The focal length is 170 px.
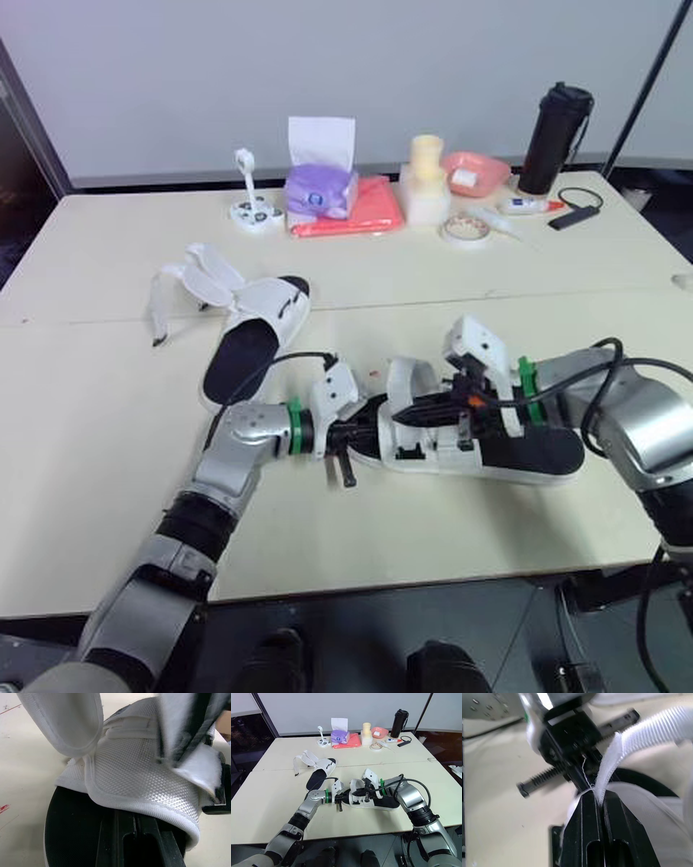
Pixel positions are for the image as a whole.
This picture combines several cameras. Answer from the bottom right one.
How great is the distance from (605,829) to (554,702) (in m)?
0.07

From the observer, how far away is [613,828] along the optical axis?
0.07m

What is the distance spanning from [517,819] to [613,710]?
0.18 metres

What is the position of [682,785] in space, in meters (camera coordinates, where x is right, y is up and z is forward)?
(0.104, -0.006, 0.167)

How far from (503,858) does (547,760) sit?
10.4 centimetres

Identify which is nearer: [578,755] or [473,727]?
[578,755]

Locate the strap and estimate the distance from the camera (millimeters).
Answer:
[656, 724], 63 millimeters

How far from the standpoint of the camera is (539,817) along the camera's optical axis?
18.3cm

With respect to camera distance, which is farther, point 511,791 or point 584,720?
point 511,791

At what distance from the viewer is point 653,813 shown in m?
0.10

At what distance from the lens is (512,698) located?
17.2cm

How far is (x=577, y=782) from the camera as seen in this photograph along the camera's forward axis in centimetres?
14.2

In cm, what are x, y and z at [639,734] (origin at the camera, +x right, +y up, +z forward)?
(2.3, 1.7, 6.5)

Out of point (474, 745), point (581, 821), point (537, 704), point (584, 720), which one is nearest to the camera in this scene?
point (581, 821)

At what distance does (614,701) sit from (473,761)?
213mm

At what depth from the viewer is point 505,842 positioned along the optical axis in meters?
0.18

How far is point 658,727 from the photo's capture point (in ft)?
0.20

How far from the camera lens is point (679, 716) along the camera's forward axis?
0.06 metres
